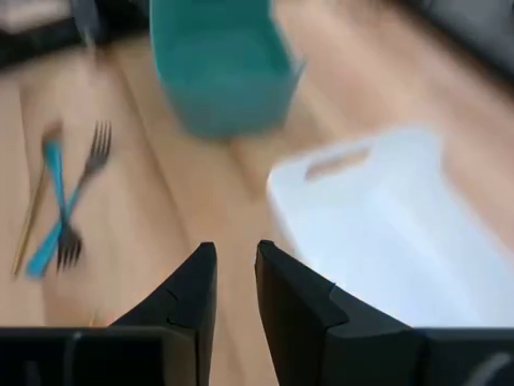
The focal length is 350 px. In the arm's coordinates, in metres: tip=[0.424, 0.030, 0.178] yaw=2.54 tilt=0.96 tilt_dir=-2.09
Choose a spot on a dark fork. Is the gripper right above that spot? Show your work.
Dark fork: pixel (100, 148)
Going straight down, the gripper lands at: (247, 356)
Error right in the image ≈ -0.150 m
Error up in the image ≈ 0.215 m
Image right, in the arm's axes = (cos(yaw), sin(yaw)) = (cos(2.54), sin(2.54)) = (-0.824, 0.566)
Image up, in the arm's axes = (-sin(yaw), cos(yaw)) = (-0.566, -0.824)
Move = error right × image right + error up × image up = -0.150 × (-0.824, 0.566) + 0.215 × (-0.566, -0.824) = (0.002, -0.262) m
Target = tip + move = (0.424, 0.030) + (0.002, -0.262) = (0.426, -0.232) m
Distance to move = √(0.002² + (-0.262)²) = 0.262 m
Lined up (within 0.02 m)? 0.262 ≥ 0.02, so no
